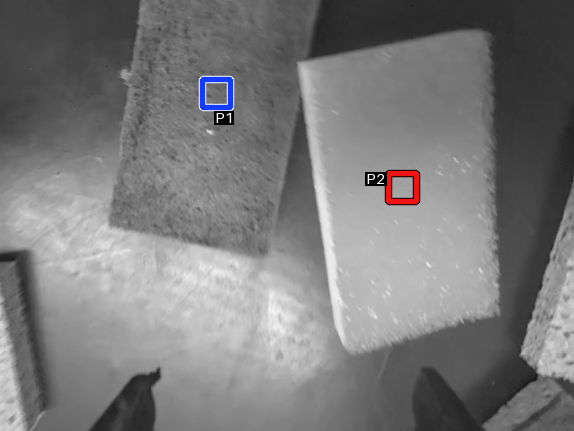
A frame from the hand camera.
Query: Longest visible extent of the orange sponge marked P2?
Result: 11.5 cm.
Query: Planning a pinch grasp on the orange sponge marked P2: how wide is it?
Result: 7.4 cm.
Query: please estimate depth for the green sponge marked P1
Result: 17.5 cm.
